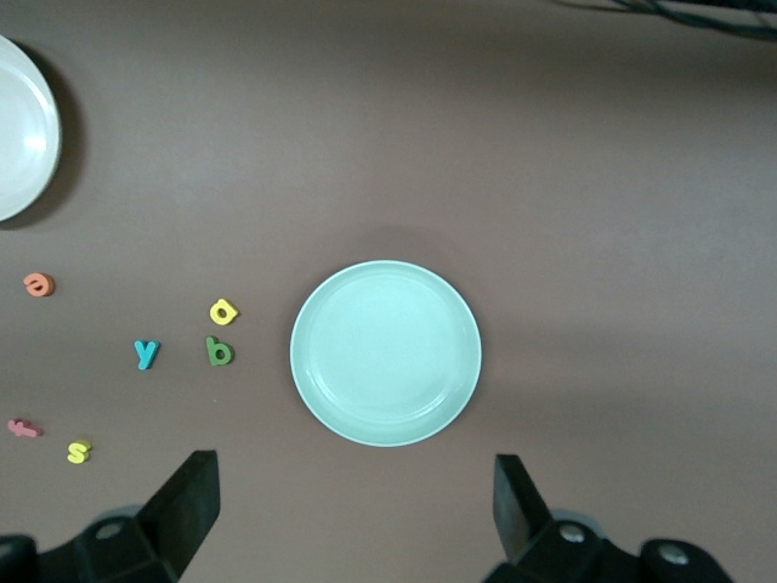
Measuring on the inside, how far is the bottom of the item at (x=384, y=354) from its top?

1.6 centimeters.

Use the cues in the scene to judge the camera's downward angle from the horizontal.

83°.

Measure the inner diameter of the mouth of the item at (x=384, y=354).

18.9 centimeters.

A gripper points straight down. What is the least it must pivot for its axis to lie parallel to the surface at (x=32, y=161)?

77°.

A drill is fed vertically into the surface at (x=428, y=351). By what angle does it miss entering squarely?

2°.

